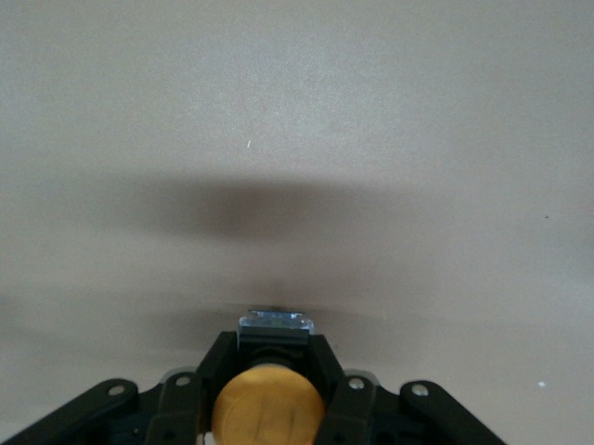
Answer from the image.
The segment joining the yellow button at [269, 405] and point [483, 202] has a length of 15.6 centimetres.
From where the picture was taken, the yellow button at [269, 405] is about 11.6 centimetres away.
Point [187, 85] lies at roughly 18.0 centimetres from the camera.
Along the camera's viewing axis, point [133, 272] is 19.6 centimetres out.
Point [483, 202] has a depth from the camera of 19.9 centimetres.
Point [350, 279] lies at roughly 20.3 centimetres from the camera.
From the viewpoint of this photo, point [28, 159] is 18.3 centimetres away.
